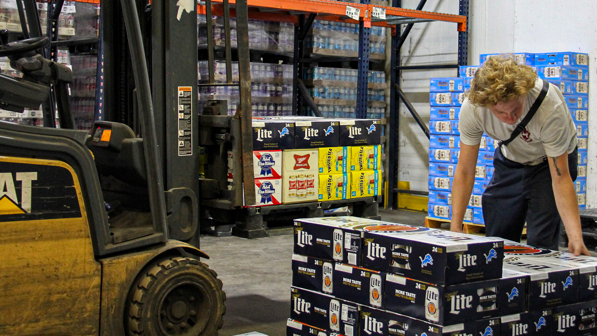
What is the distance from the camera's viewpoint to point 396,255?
2.95 m

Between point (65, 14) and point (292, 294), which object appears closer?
point (292, 294)

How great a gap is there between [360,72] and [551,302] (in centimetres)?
647

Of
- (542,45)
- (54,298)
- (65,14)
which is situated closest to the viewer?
(54,298)

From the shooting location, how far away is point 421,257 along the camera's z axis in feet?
9.28

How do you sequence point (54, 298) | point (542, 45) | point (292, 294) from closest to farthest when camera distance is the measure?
point (54, 298) → point (292, 294) → point (542, 45)

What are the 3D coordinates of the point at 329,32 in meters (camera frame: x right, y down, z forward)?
(0.46, -2.03, 9.69)

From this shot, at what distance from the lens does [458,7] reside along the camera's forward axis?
33.5ft

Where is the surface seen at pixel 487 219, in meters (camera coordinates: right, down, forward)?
(1.15, 0.31, 3.93)

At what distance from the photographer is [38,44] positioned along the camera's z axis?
308 centimetres

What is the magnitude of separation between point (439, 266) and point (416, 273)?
0.14 meters

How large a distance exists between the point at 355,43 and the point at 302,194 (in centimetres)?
330

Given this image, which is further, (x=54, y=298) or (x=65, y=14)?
(x=65, y=14)

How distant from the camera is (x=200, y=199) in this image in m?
4.23

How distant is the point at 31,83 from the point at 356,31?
7425 mm

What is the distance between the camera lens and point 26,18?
16.3 ft

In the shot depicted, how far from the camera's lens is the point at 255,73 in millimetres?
8742

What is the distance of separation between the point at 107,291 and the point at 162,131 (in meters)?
1.16

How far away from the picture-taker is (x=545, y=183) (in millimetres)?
3625

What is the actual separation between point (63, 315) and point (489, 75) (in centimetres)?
233

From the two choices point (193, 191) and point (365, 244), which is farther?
point (193, 191)

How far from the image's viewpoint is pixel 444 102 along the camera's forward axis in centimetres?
869

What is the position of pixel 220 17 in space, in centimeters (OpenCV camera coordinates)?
(-104, -201, 867)
